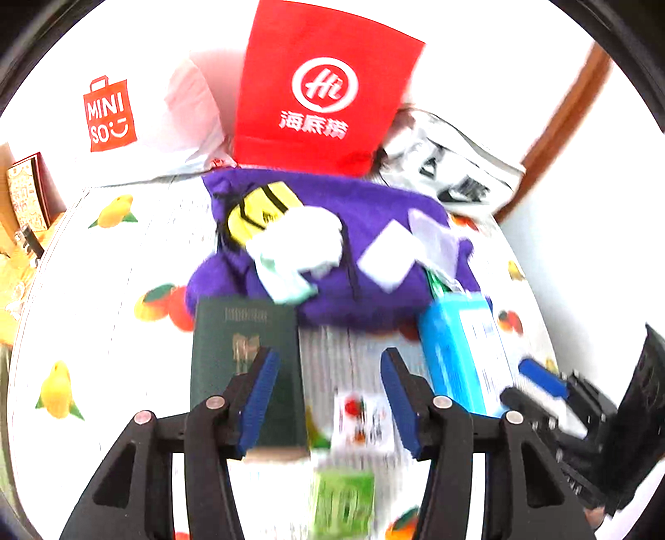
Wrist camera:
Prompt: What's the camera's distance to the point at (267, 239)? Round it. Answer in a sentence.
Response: The depth at the point at (267, 239) is 22 cm.

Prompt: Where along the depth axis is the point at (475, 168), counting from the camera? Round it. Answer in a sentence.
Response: In camera coordinates, the point at (475, 168) has a depth of 38 cm.

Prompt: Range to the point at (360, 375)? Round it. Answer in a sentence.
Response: From where the picture was taken, the point at (360, 375) is about 25 cm away.

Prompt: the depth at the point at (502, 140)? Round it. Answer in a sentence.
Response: The point at (502, 140) has a depth from the camera of 46 cm.

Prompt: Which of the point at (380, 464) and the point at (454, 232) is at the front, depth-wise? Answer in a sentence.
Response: The nearer to the camera, of the point at (380, 464) and the point at (454, 232), is the point at (380, 464).

